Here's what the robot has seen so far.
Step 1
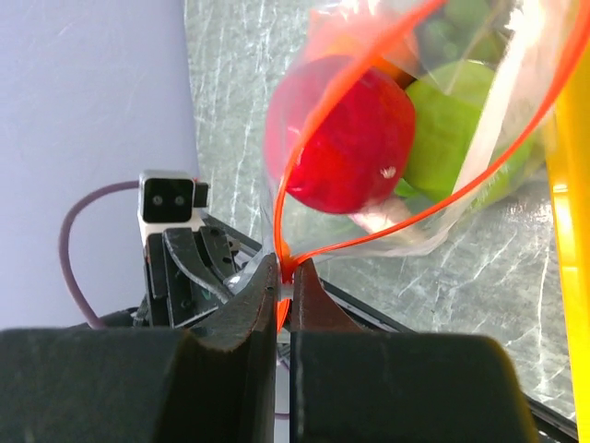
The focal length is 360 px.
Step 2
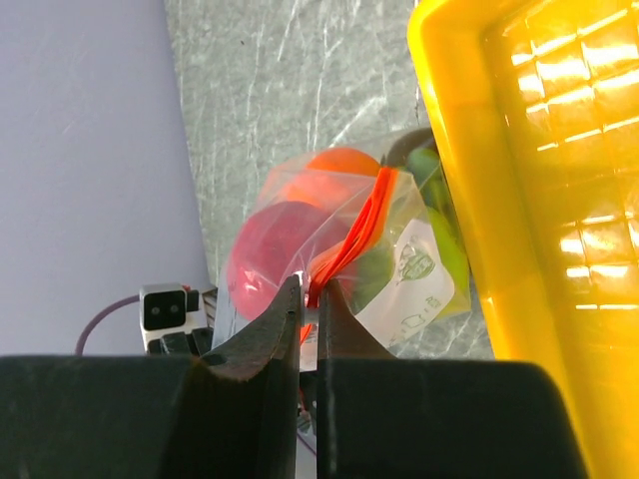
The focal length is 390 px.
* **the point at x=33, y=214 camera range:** 60.1 cm
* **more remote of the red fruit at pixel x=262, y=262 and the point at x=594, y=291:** the point at x=594, y=291
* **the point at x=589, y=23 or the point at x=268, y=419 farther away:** the point at x=589, y=23
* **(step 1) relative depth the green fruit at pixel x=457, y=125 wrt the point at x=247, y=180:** -34.5 cm
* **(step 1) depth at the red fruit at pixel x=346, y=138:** 18.1 cm
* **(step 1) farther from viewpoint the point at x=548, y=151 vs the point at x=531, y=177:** the point at x=531, y=177
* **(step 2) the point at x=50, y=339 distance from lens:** 64.2 cm
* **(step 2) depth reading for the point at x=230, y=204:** 63.0 cm
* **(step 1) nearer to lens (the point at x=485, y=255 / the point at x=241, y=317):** the point at x=241, y=317
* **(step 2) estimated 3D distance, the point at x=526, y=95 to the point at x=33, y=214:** 68.3 cm
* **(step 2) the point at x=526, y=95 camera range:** 25.7 cm
